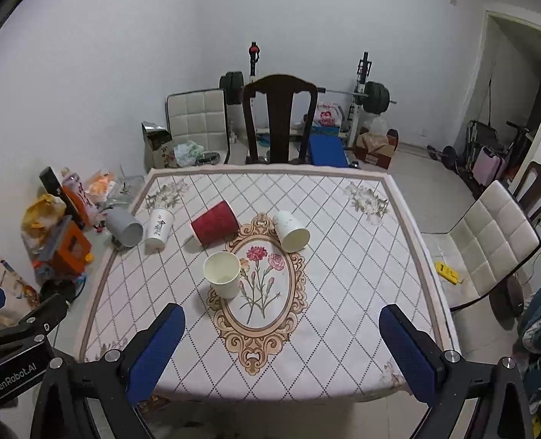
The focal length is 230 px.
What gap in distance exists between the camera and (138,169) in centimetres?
110.9

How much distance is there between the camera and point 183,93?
127.4 cm

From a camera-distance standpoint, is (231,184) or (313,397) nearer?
(313,397)

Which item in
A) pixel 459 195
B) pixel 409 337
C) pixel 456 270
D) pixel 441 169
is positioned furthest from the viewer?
pixel 441 169

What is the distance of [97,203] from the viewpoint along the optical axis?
2.202 feet

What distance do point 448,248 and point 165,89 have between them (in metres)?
1.884

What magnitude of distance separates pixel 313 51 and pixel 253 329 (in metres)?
2.349

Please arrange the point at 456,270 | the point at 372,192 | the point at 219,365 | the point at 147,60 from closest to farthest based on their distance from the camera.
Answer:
1. the point at 219,365
2. the point at 372,192
3. the point at 456,270
4. the point at 147,60

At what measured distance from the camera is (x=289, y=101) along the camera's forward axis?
3.952ft

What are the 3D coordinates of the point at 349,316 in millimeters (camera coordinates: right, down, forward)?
(165, 201, 439)

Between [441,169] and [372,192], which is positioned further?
[441,169]

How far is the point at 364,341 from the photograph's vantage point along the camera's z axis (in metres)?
0.399

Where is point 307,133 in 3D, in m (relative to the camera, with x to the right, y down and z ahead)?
(0.218, -0.525, 1.345)

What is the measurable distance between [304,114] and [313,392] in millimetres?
2370

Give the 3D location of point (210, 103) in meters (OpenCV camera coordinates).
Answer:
(-0.380, -0.729, 1.311)

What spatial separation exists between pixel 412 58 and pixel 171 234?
2699mm

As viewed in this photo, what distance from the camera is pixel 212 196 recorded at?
699 mm

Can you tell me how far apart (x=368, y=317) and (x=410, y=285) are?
0.148 m

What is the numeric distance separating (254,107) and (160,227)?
2.124 m

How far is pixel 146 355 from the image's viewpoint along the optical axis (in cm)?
7.4

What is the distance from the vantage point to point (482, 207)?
2.458ft

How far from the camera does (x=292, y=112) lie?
2.227 metres
